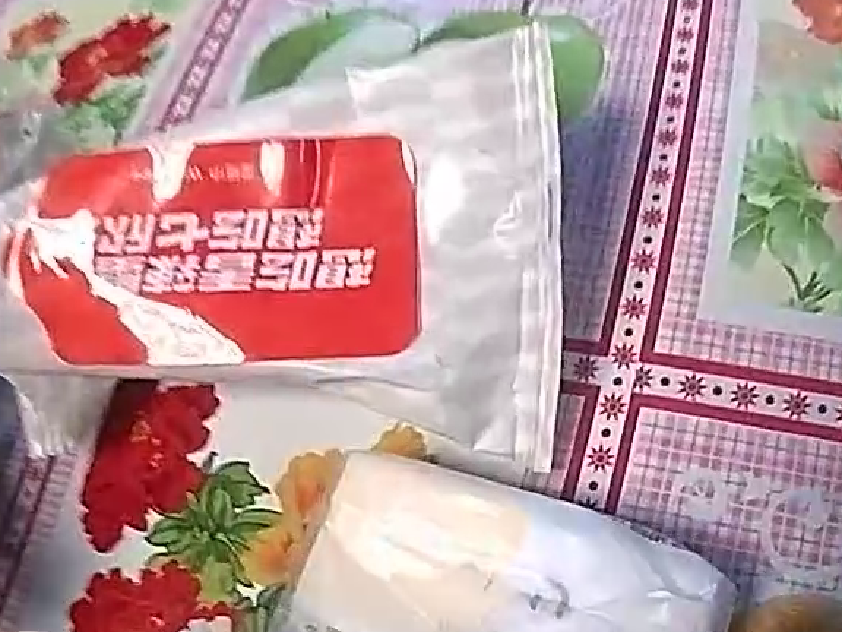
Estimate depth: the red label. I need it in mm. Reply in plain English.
Seen from the camera, the red label lies at a depth of 157 mm.

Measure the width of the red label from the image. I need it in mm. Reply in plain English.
The span of the red label from edge to edge is 39 mm.

